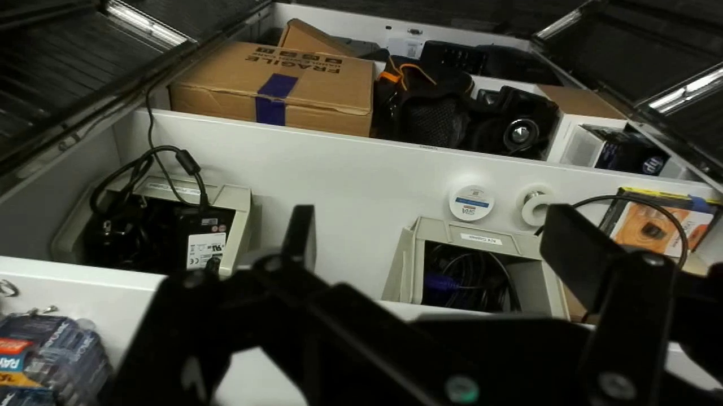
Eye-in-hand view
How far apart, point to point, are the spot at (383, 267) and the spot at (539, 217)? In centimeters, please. 25.9
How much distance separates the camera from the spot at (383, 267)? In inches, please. 27.4
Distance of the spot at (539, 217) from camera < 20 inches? No
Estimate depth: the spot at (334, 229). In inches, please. 26.3
